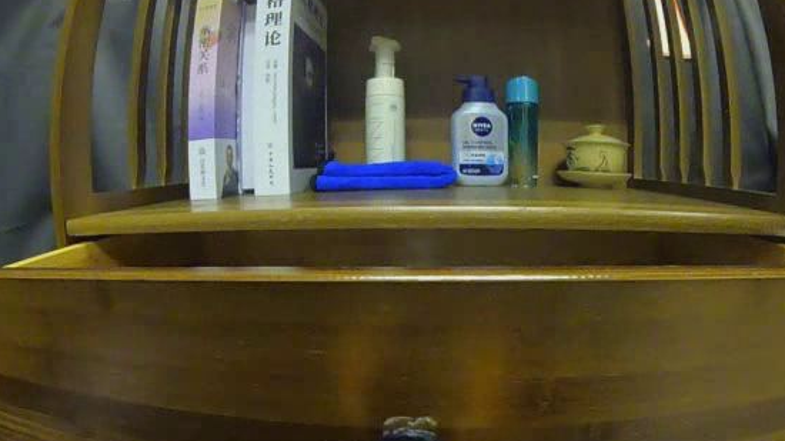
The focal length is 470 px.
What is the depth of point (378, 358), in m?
0.143
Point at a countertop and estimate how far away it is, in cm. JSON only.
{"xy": [678, 209], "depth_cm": 27.1}
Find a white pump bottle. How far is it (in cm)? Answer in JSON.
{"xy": [384, 106], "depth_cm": 46.0}
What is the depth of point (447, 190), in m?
0.404
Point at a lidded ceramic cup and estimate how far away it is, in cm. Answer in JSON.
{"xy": [595, 154], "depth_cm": 47.0}
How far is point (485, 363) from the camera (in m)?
0.143
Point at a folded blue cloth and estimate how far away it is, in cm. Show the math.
Location: (384, 170)
Edges: (317, 176), (457, 176)
Size in pixels = 457 - 317 = 140 px
Actual size ≈ 13.2 cm
Distance from the camera = focal length × actual size / size in pixels = 470 × 13.2 / 140 = 44.3 cm
